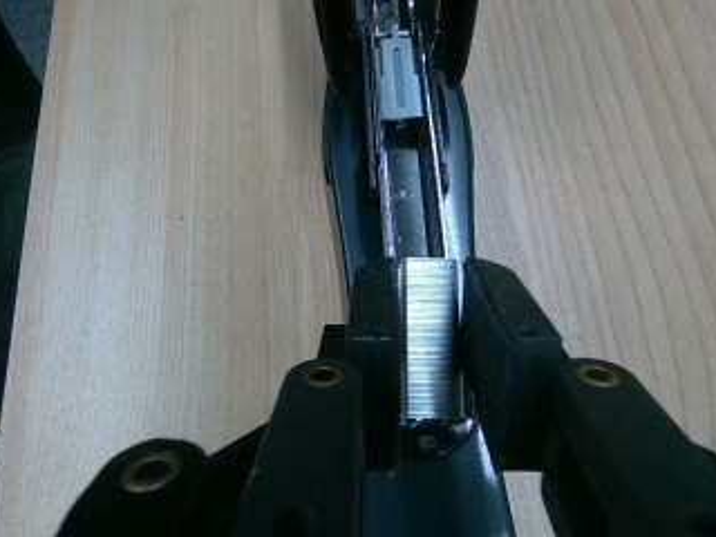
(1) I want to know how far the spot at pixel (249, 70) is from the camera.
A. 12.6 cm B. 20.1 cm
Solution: B
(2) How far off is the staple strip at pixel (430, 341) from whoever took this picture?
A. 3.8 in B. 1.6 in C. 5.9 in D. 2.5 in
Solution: A
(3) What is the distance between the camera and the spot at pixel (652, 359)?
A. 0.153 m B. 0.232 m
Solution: A
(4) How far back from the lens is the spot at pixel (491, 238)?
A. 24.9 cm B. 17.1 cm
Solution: B
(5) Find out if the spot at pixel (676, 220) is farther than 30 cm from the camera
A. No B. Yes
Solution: A
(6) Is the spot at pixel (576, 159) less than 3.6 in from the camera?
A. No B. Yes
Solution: A
